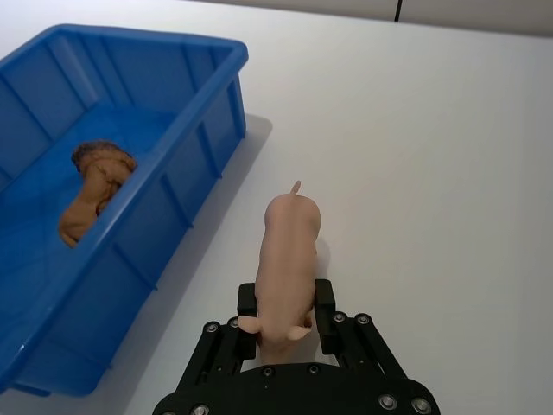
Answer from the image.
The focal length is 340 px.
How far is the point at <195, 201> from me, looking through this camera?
It's about 23.2 centimetres away.
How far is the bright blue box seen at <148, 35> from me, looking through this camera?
It's about 26.1 centimetres away.
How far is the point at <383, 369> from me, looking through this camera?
It's about 12.1 centimetres away.
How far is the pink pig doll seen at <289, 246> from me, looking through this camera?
It's about 16.8 centimetres away.
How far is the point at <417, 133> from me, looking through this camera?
It's about 27.7 centimetres away.
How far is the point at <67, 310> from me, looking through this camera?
It's about 14.0 centimetres away.
